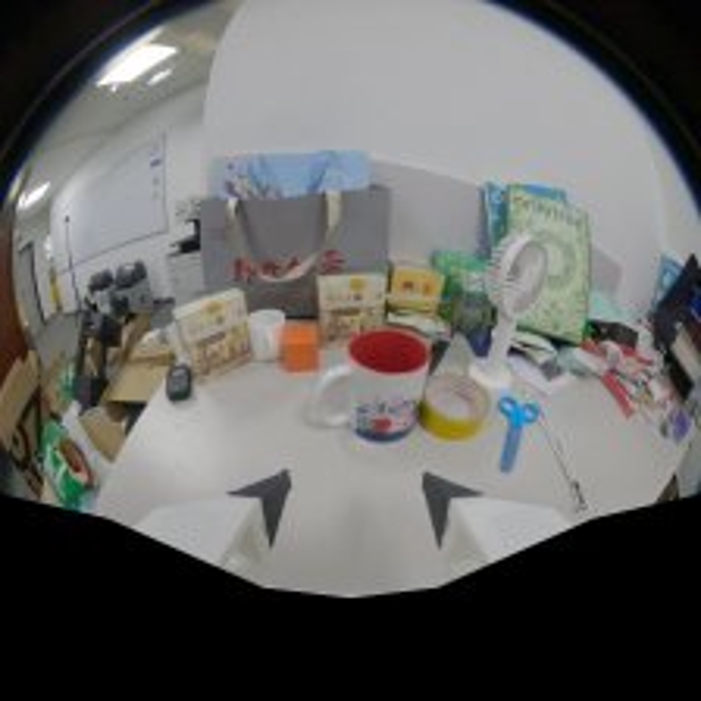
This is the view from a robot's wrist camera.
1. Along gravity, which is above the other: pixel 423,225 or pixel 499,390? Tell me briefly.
Of pixel 423,225 and pixel 499,390, pixel 423,225 is higher.
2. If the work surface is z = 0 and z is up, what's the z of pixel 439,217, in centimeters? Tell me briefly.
Measured up from the work surface, pixel 439,217 is at 19.2 centimetres.
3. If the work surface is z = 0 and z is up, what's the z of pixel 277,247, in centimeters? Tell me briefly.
Measured up from the work surface, pixel 277,247 is at 15.3 centimetres.
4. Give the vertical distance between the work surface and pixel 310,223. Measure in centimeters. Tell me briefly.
Pixel 310,223 is 18.8 centimetres above the work surface.
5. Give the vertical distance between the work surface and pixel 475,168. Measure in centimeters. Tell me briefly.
Pixel 475,168 is 31.7 centimetres above the work surface.
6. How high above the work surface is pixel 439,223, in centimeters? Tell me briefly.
Relative to the work surface, the height of pixel 439,223 is 18.0 centimetres.
